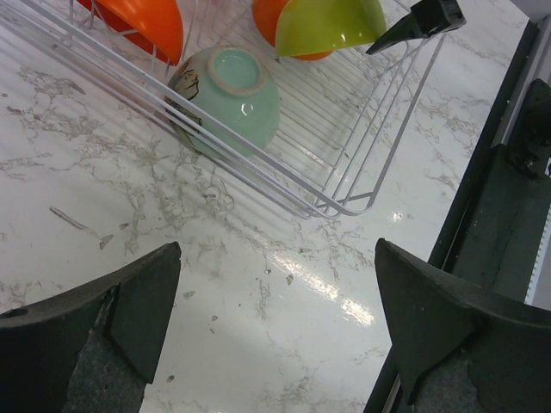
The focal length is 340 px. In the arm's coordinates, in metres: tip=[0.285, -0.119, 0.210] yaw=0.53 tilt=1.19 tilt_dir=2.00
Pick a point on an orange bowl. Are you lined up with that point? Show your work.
Orange bowl: at (269, 21)
Going straight down, the gripper lands at: (226, 284)
Gap right in the image ≈ 0.030 m
Gap up in the image ≈ 0.292 m
Image right, in the arm's axes = (cos(yaw), sin(yaw)) = (cos(0.53), sin(0.53)) = (0.863, 0.506)
Image up, in the arm's axes = (-sin(yaw), cos(yaw)) = (-0.506, 0.863)
Move = gap right × image right + gap up × image up = 0.030 × (0.863, 0.506) + 0.292 × (-0.506, 0.863) = (-0.122, 0.267) m
New position = tip + move = (0.285, -0.119) + (-0.122, 0.267) = (0.163, 0.148) m
Length of the move = √((-0.122)² + 0.267²) = 0.294 m
Lined up (within 0.02 m)? 0.294 ≥ 0.02, so no
